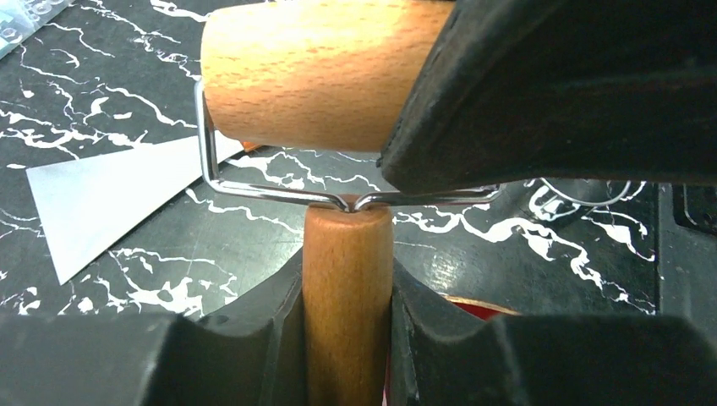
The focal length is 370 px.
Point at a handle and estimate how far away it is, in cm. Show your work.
Pixel: (347, 279)
Edges: (304, 306), (389, 306)
Size in the image = 389 − 304 = 85 px
Physical size ≈ 2.0 cm
Depth = focal length × physical size / size in the image = 370 × 2.0 / 85 = 8.7 cm
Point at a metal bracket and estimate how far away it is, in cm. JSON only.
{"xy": [389, 198], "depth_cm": 8.7}
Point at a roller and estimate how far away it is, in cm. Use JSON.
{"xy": [312, 63], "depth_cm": 6.2}
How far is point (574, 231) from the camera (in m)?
0.25
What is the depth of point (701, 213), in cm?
26.3
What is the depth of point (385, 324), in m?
0.09
